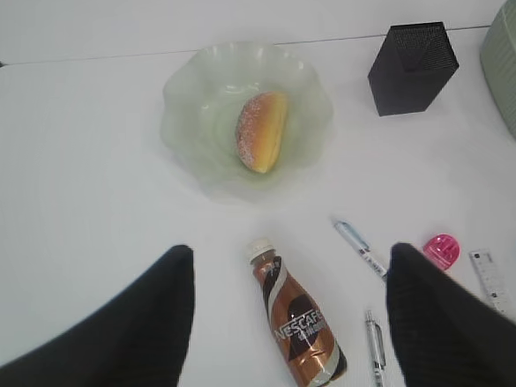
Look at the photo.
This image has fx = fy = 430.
Relative to where the gripper currently aims, the coffee bottle lies 0.9 centimetres right and 24.9 centimetres down.
Measured along the approach axis, the fingertips are short of the coffee bottle by 26.0 centimetres.
